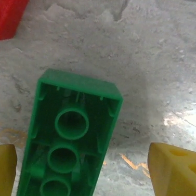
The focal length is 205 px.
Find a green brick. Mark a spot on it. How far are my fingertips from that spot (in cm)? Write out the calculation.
Where the fingertips would meet: pixel (81, 155), depth ≈ 9.3 cm
Green brick: pixel (73, 135), depth ≈ 8.0 cm
Forward = object depth - fingertip depth = 8.0 - 9.3 = -1.3 cm
Right of the fingertips ≈ -0.3 cm
Down from the fingertips ≈ -1.3 cm
Total distance = sqrt(forward^2 + right^2 + down^2) = sqrt((-1.3)^2 + (-0.3)^2 + (-1.3)^2) = 1.9 cm
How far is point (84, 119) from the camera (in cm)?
8.1
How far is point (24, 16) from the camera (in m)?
0.090
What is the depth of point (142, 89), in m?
0.097
